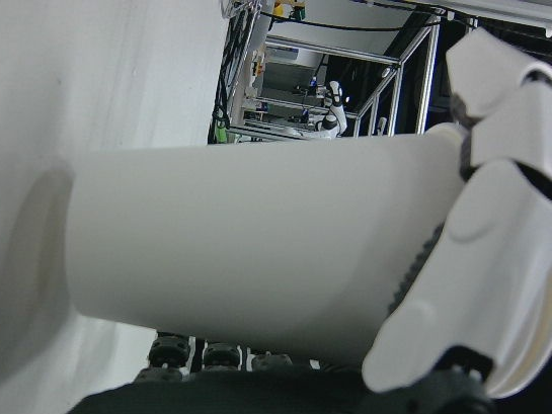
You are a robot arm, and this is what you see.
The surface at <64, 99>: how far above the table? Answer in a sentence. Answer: Its height is 0.0 cm.
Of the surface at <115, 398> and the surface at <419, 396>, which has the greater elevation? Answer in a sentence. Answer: It's the surface at <419, 396>.
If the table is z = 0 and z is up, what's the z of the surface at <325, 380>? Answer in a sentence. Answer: It's 8.6 cm up.
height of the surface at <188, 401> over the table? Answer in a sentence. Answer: It's 5.8 cm up.
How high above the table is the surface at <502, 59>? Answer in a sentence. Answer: It's 10.9 cm up.
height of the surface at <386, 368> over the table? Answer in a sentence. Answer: It's 9.1 cm up.
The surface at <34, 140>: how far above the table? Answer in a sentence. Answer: It's 0.0 cm up.
